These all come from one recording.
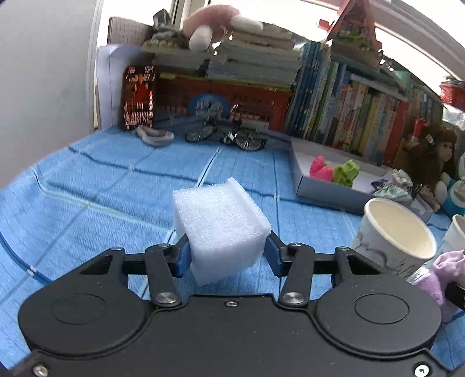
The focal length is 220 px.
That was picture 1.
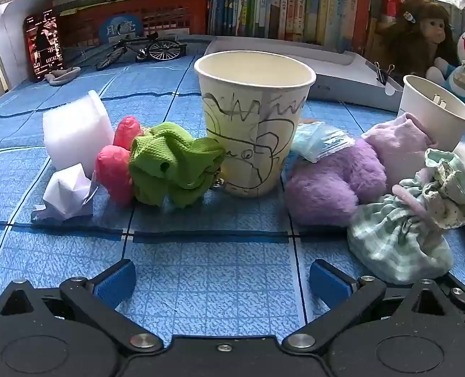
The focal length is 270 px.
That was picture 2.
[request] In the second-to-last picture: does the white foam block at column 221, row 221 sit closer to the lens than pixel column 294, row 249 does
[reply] no
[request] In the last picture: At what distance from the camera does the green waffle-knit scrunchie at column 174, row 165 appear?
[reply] 14.8 centimeters, roughly.
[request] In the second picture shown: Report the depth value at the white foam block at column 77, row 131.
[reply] 17.5 centimeters from the camera.
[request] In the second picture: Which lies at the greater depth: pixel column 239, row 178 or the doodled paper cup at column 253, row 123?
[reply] That's pixel column 239, row 178.
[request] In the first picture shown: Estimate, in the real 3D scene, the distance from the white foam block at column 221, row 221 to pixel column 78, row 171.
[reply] approx 26.4 centimeters
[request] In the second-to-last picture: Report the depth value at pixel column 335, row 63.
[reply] 45.9 centimeters from the camera.
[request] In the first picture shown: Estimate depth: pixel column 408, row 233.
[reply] About 14.6 centimeters.
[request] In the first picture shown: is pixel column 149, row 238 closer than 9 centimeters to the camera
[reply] no
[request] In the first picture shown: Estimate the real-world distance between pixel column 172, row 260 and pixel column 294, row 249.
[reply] 5.8 centimeters
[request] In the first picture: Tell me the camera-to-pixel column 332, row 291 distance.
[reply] Roughly 6.0 centimeters from the viewpoint.
